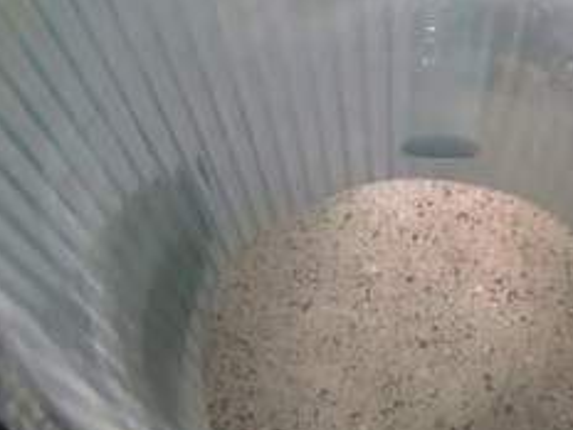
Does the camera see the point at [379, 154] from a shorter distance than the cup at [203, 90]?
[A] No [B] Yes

A

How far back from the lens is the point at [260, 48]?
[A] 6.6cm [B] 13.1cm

B

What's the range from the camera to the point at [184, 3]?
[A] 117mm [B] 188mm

A

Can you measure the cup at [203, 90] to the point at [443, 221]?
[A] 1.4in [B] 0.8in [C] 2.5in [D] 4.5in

C

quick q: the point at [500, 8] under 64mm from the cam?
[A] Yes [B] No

B

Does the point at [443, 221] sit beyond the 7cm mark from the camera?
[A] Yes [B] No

A

